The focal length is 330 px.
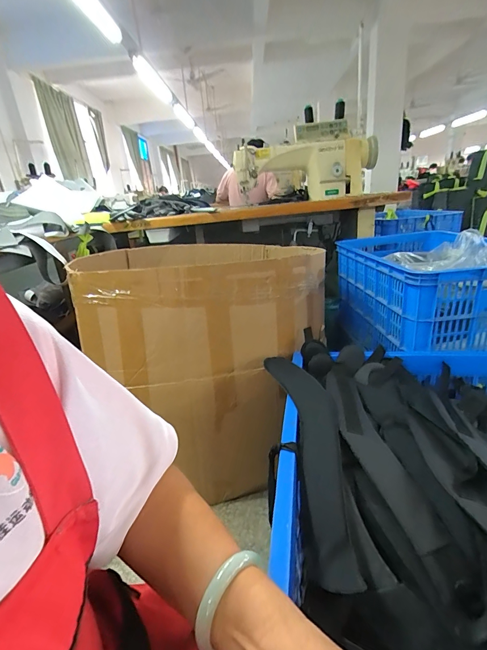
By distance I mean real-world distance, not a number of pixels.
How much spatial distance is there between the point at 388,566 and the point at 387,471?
12.4 cm

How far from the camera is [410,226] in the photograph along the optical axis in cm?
173.5

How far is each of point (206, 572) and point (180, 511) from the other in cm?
5.4

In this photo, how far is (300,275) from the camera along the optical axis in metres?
0.813

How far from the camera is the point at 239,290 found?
73.6 cm

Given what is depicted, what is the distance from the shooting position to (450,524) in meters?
0.466

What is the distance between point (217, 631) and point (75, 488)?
147 millimetres

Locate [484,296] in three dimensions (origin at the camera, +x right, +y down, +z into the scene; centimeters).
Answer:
(57.3, -6.8, 77.8)

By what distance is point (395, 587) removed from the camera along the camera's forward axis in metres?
0.428

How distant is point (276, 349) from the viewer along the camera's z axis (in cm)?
80.9

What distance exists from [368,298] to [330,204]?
1.404ft

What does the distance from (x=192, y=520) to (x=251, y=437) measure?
1.866ft

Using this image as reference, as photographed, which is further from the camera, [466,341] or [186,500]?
[466,341]

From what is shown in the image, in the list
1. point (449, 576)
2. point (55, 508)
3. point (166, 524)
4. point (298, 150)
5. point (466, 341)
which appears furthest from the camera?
point (298, 150)

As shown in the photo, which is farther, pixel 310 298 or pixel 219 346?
pixel 310 298

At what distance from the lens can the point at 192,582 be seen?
252 mm

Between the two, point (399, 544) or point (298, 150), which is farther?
point (298, 150)

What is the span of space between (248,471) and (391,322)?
55.1cm

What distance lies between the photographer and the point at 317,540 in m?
0.444

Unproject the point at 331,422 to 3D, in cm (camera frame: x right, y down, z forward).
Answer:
(15.9, 17.5, 58.9)

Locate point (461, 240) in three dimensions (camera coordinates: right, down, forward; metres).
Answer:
(0.671, -0.261, 1.006)

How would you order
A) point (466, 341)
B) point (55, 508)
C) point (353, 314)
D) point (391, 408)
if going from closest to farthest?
1. point (55, 508)
2. point (391, 408)
3. point (466, 341)
4. point (353, 314)

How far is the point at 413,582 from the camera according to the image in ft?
1.396
